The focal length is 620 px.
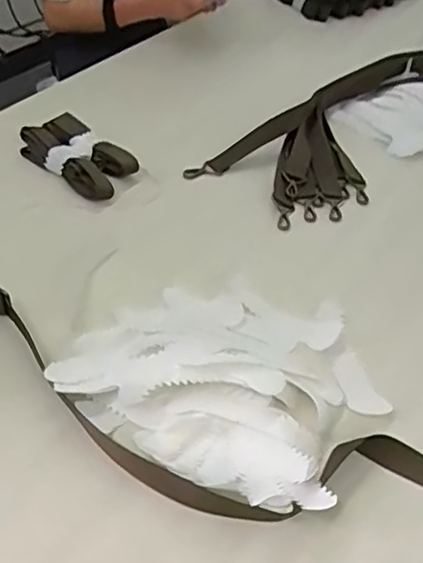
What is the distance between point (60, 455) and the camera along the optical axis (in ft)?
2.103

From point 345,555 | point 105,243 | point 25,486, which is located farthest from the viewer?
point 105,243

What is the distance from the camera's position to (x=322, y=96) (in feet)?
4.113

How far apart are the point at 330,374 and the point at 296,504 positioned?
210mm

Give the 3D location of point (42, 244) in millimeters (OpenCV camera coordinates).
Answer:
(-242, -51, 878)

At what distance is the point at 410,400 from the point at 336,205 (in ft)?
1.322

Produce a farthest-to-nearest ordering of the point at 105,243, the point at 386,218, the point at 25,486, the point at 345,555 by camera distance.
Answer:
1. the point at 386,218
2. the point at 105,243
3. the point at 25,486
4. the point at 345,555

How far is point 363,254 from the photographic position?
0.926 meters

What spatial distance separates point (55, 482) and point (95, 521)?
0.221ft

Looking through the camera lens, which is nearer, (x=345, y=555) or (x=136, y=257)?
(x=345, y=555)

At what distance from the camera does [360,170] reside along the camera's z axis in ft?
3.648

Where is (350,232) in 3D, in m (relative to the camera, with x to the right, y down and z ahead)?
(0.214, -0.073, 0.985)

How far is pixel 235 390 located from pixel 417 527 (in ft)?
0.770

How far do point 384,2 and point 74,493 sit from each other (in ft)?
5.276

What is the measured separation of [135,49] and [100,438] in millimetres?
1044

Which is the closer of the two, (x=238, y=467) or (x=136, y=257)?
(x=238, y=467)

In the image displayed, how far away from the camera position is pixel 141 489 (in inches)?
23.85

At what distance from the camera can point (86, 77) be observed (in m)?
1.345

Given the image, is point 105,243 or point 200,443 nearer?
point 200,443

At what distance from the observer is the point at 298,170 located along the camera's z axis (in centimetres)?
107.5

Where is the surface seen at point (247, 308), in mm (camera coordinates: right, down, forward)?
(47, 37, 810)

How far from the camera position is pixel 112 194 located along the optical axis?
0.981 m

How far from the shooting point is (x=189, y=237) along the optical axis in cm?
87.3
